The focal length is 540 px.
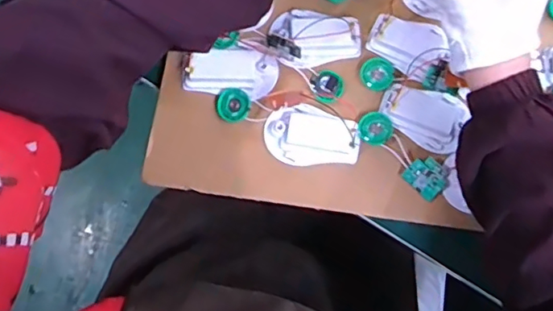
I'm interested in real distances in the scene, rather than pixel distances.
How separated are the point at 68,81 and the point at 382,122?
9.79 inches

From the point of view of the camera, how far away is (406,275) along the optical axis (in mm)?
622

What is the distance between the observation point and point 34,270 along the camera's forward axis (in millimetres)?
1133

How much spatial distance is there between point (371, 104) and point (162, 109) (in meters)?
0.18

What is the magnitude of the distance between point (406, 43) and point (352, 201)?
0.14 metres

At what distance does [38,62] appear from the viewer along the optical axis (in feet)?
1.00

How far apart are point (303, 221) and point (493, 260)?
12.34 inches

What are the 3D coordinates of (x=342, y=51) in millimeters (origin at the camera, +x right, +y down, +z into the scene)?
(58, -91, 470)

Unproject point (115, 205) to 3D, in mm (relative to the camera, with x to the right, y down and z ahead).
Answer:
(-337, 105, 1167)

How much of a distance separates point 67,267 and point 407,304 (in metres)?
0.78

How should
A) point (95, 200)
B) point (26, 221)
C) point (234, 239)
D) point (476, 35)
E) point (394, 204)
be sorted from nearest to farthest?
point (26, 221)
point (476, 35)
point (394, 204)
point (234, 239)
point (95, 200)

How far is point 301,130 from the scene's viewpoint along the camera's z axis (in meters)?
0.45

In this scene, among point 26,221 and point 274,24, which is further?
point 274,24

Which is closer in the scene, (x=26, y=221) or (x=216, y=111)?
(x=26, y=221)

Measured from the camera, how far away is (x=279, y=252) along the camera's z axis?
55.0 centimetres

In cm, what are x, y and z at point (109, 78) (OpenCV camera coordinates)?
(-9.9, -4.6, 33.0)

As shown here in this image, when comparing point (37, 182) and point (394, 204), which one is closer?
point (37, 182)

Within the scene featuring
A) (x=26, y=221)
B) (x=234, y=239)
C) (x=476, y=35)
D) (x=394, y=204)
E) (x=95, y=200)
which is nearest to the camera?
(x=26, y=221)

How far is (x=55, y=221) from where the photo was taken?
3.778 feet

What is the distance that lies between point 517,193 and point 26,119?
1.000ft

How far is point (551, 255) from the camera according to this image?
33.4 centimetres

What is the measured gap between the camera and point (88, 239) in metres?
1.15

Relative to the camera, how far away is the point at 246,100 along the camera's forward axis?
1.491 ft
